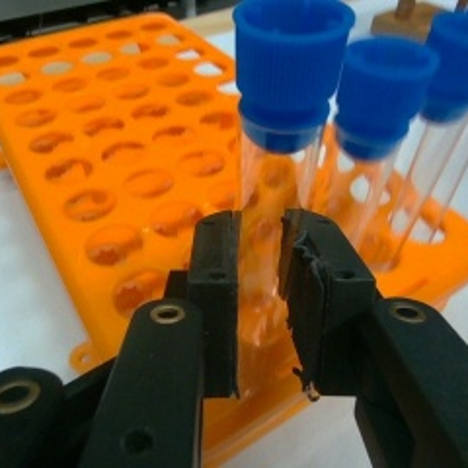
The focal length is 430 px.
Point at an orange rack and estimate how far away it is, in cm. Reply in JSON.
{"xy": [108, 98], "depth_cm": 19.9}
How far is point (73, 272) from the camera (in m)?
0.128
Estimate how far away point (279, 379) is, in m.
0.096
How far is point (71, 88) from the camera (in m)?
0.213
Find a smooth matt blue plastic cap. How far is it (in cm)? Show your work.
Location: (390, 65)
Endpoints: (371, 158), (396, 38)
Size in the image = √((396 - 371)² + (158 - 38)²) = 123 px
Real size ≈ 1.9 cm
Depth = focal length × real size / size in the image = 430 × 1.9 / 123 = 6.6 cm
